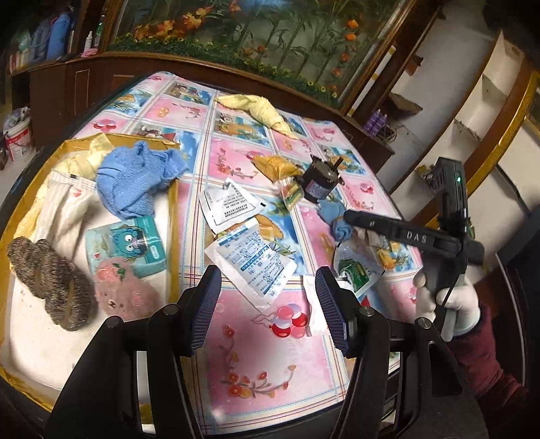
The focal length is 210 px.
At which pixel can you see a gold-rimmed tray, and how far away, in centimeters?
(173, 236), 15.5 centimeters

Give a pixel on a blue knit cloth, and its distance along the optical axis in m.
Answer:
[135, 182], 0.170 m

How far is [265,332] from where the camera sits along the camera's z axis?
18.0cm

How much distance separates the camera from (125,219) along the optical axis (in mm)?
179

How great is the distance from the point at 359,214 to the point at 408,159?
5.547ft

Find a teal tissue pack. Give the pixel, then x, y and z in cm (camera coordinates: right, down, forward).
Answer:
[128,245], at (-12.5, 2.2, 15.6)

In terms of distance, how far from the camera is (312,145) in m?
0.55

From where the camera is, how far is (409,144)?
1386mm

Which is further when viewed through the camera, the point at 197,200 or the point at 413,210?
the point at 413,210

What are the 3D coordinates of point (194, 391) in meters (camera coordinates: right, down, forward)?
(-0.059, 0.138, 0.118)

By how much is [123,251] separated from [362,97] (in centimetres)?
184.3

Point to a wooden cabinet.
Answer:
(84, 84)

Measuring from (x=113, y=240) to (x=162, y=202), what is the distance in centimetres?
7.9

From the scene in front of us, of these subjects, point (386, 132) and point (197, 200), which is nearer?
point (197, 200)

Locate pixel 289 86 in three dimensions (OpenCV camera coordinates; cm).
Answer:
(15.0, -92.3, 121.3)

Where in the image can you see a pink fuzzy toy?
(125, 297)

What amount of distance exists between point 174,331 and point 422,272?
0.25m

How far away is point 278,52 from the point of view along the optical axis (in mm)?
1028

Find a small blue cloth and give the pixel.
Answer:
(338,223)

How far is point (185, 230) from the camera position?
217 mm

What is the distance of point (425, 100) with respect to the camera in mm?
1186

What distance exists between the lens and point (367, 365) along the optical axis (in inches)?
1.88

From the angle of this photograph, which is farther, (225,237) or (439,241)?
(225,237)
